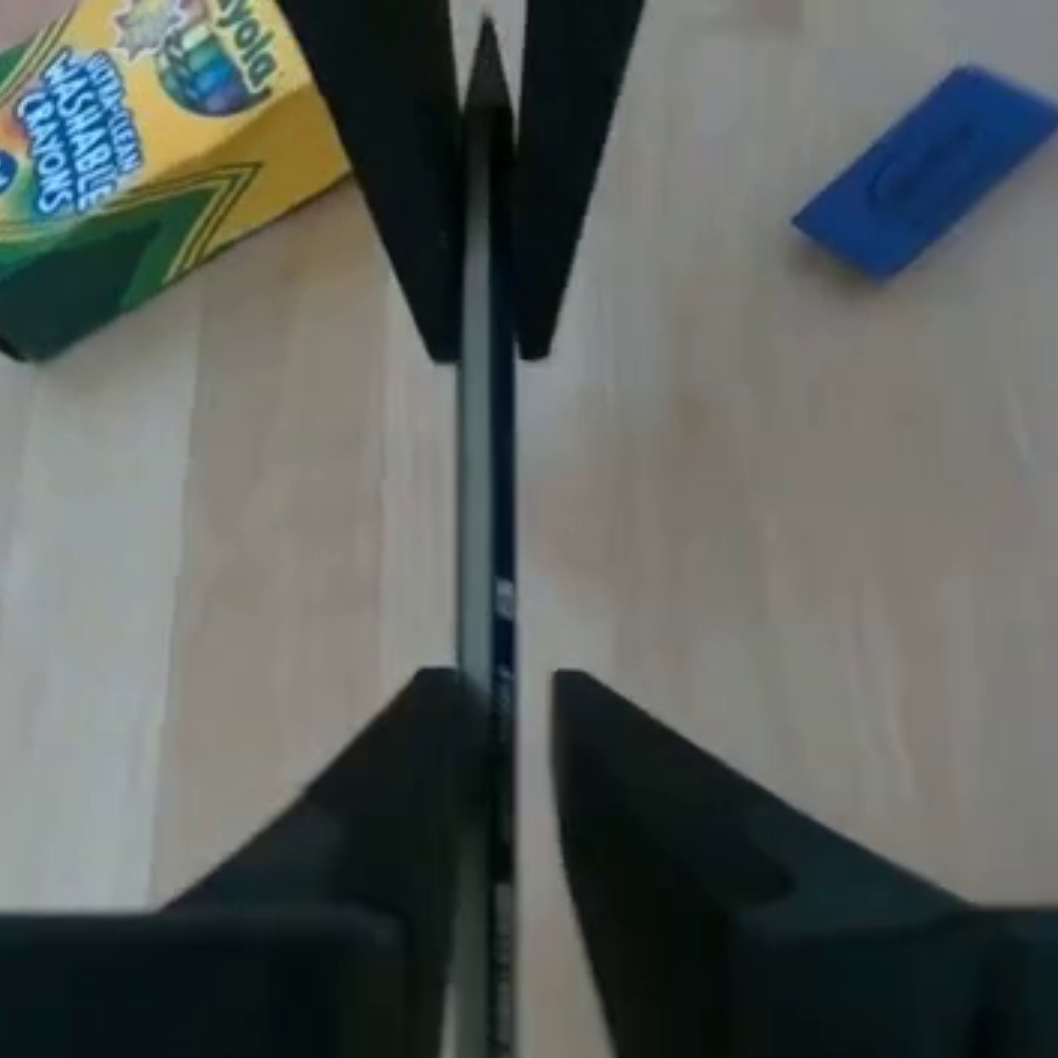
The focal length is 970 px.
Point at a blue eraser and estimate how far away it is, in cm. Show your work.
Location: (984, 121)
Opposite edges: (836, 254), (1020, 87)
Apparent size = √((1020 - 836)² + (254 - 87)²) = 248 px
Actual size ≈ 4.6 cm
Distance = focal length × actual size / apparent size = 970 × 4.6 / 248 = 18.0 cm
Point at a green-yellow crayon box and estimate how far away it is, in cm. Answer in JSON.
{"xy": [130, 139], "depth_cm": 21.4}
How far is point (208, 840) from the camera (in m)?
0.184
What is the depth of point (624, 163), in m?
0.202
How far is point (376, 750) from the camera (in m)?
0.083
